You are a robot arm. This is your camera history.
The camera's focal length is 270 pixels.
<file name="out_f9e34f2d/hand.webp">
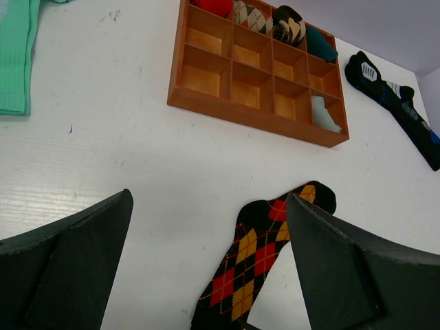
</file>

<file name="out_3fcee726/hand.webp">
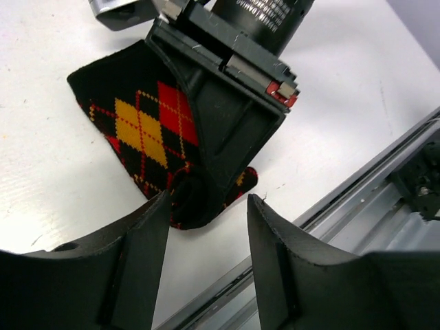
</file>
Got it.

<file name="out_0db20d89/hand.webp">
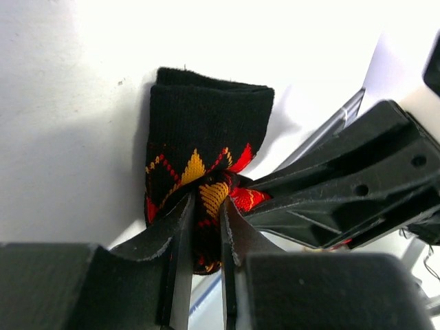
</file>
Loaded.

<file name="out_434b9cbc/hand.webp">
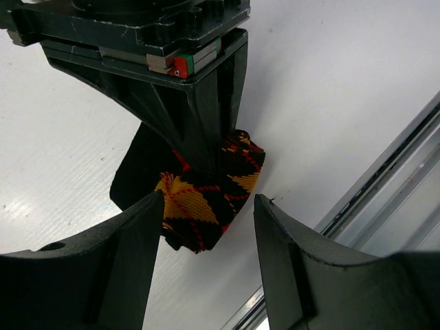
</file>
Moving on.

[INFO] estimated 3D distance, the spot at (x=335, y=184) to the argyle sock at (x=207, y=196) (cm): 10.8
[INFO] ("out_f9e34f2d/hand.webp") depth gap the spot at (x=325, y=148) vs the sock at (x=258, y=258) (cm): 14.5
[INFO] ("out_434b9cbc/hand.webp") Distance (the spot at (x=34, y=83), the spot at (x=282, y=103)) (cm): 21.2
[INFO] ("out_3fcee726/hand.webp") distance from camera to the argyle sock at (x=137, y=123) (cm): 20.0
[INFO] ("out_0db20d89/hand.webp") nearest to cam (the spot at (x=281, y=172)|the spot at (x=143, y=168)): spot at (x=143, y=168)
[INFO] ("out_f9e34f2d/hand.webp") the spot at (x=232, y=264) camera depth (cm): 38.2
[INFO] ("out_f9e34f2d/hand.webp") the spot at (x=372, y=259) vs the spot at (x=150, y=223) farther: spot at (x=150, y=223)
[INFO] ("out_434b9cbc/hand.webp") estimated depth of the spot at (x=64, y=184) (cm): 21.6
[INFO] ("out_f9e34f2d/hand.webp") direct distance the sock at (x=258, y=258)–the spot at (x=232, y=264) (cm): 4.4
